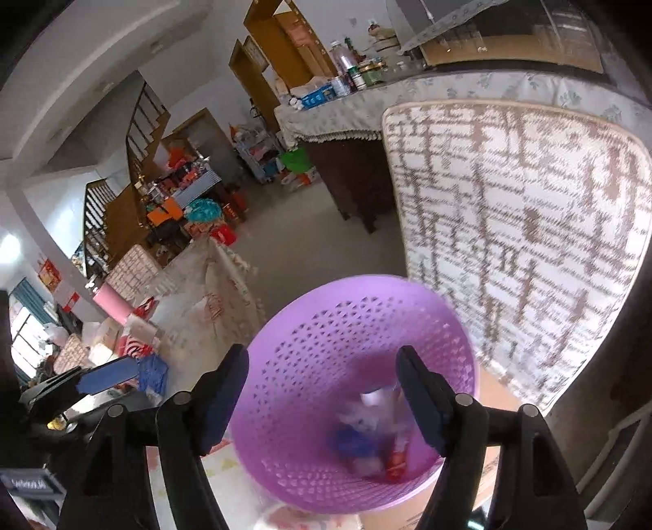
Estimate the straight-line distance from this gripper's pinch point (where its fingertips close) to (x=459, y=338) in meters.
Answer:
0.12

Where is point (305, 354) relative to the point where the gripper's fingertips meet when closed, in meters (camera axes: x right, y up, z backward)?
(-0.019, -0.048, -0.156)

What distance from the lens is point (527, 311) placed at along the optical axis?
0.26 m

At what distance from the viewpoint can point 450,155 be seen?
0.27m

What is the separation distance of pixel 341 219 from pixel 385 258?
68.1cm

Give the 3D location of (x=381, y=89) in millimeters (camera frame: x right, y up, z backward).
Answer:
(191, 609, -605)

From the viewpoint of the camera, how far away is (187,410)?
0.07 metres

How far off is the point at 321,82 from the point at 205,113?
4.01 meters

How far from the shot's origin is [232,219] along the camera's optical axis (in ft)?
9.75

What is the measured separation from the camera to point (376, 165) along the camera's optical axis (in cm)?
141.1

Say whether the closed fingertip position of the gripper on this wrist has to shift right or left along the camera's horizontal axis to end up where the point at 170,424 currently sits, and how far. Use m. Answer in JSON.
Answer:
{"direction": "left", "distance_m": 0.048}

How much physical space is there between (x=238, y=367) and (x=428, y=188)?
0.36m

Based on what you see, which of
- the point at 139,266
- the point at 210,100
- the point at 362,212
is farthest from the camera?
the point at 210,100

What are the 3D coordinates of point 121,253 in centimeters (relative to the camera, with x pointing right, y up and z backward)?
(-325.0, 46.1, -311.2)

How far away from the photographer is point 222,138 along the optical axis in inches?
156.42

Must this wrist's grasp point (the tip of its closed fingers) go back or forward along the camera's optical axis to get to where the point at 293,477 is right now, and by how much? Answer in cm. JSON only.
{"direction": "forward", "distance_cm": 3.8}

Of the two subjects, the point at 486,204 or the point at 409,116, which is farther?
the point at 409,116

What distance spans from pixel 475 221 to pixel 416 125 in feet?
0.53

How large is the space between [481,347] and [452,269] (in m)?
0.17

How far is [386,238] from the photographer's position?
1534mm

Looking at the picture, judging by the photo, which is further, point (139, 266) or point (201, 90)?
point (201, 90)

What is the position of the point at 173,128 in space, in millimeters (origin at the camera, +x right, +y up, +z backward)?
(-2833, 2944, -3534)

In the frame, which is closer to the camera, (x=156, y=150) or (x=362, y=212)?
(x=362, y=212)

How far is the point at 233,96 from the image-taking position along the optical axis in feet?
11.59

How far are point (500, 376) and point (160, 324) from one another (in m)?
0.71

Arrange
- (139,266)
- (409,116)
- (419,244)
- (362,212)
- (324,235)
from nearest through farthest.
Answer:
1. (409,116)
2. (419,244)
3. (139,266)
4. (362,212)
5. (324,235)

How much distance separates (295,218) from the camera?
2.37 m
